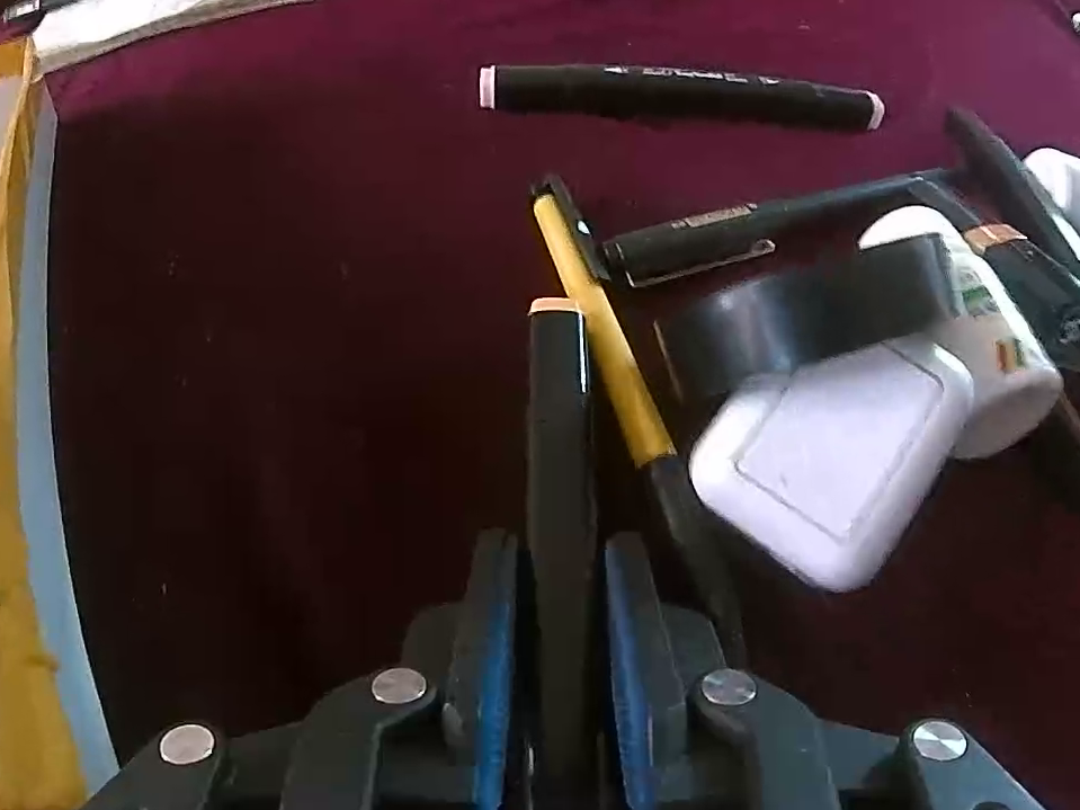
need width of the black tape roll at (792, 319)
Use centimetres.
1.6 centimeters.

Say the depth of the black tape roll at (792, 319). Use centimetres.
10.9 centimeters.

